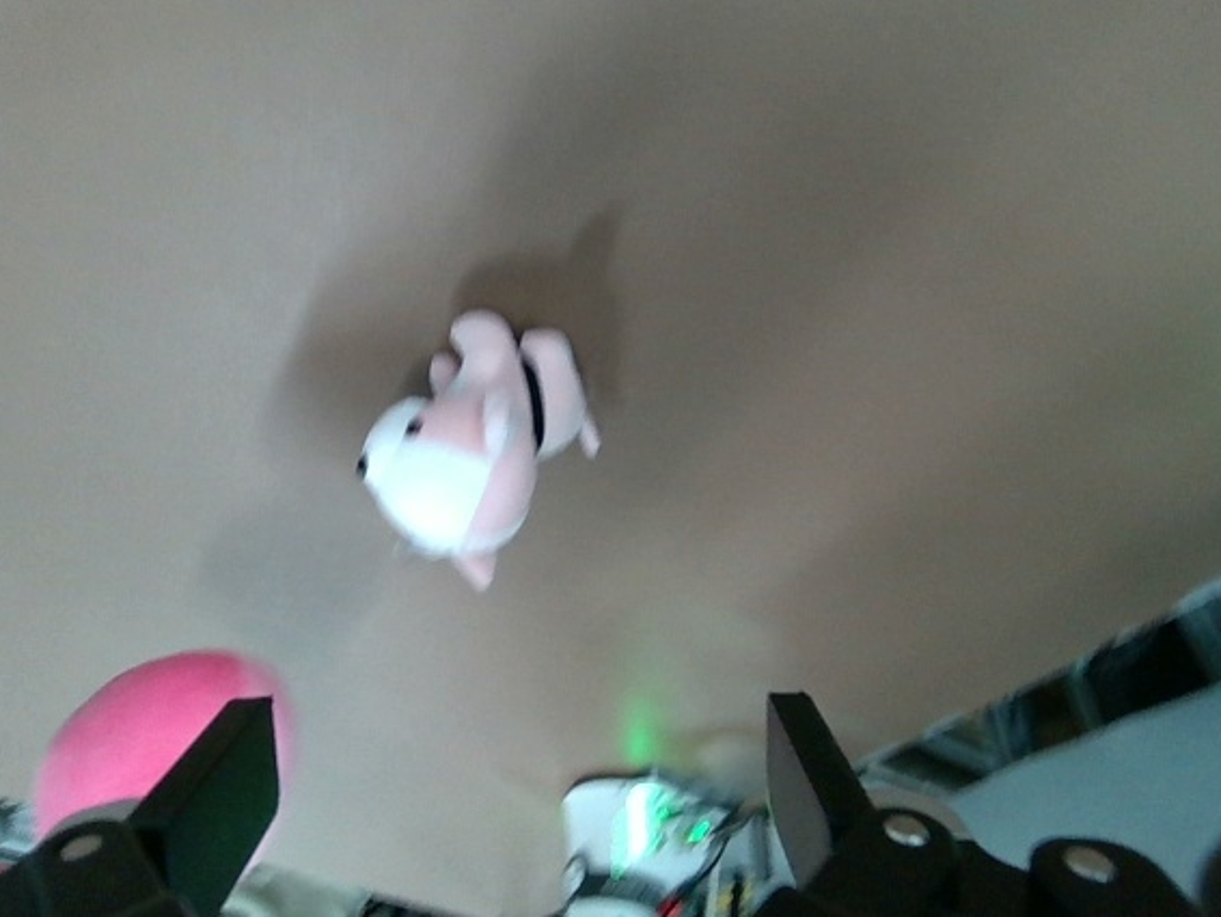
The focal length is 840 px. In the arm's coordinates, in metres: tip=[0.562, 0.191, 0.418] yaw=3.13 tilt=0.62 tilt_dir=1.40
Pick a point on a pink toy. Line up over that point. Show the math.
Pink toy: at (449, 462)
Spot straight below the gripper: (630, 19)
Error right in the image ≈ -0.097 m
Error up in the image ≈ -0.224 m
Image right, in the arm's axes = (cos(yaw), sin(yaw)) = (cos(3.13), sin(3.13)) = (-1.000, 0.012)
Image up, in the arm's axes = (-sin(yaw), cos(yaw)) = (-0.012, -1.000)
Move = error right × image right + error up × image up = -0.097 × (-1.000, 0.012) + (-0.224) × (-0.012, -1.000) = (0.100, 0.223) m
Goal = tip + move = (0.562, 0.191) + (0.100, 0.223) = (0.662, 0.414) m
Distance to move = √(0.100² + 0.223²) = 0.244 m
Lined up to begin with (within 0.02 m)? 0.244 ≥ 0.02, so no
